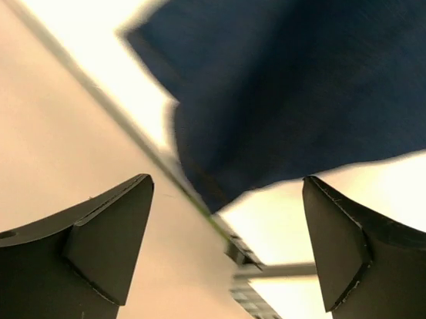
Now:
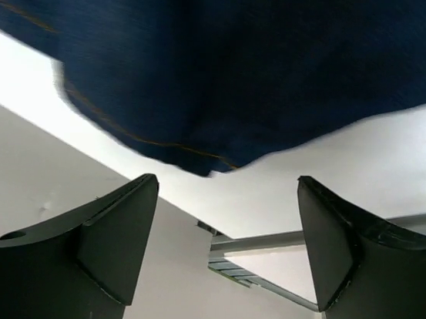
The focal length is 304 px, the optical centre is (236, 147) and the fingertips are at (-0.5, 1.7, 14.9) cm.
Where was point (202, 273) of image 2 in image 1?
[221, 302]
